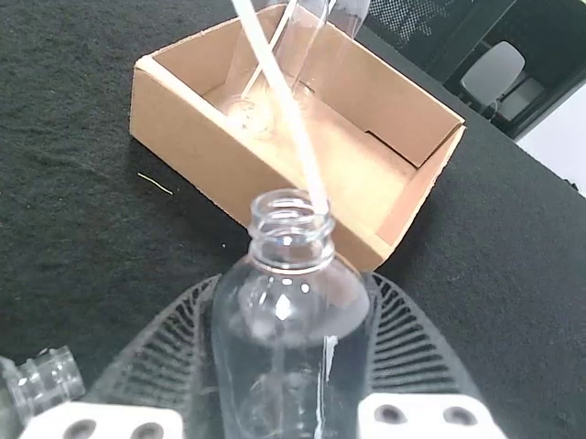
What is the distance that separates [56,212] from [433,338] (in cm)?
17.5

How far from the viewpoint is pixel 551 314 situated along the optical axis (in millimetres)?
280

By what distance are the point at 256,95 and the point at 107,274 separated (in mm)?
153

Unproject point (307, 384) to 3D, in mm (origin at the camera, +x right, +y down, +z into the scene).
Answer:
(5, 41, 100)

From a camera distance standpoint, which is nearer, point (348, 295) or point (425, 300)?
point (348, 295)

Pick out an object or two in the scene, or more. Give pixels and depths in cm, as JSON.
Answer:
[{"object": "open bottle", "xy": [288, 311], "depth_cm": 10.0}]

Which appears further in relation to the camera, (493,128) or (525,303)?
(493,128)

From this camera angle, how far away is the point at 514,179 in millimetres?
351

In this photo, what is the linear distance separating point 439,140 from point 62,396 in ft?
0.85

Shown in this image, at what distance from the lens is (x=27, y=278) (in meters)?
0.17

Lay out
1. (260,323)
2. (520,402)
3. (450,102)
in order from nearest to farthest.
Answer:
(260,323)
(520,402)
(450,102)

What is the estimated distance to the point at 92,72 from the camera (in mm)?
248

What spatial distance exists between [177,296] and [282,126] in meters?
0.14

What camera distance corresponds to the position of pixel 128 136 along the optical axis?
231 mm

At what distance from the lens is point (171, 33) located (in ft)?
0.96

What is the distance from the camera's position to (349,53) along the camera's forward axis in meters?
0.29

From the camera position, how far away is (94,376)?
164mm

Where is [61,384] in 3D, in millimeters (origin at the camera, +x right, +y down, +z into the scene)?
(-84, 63, 155)
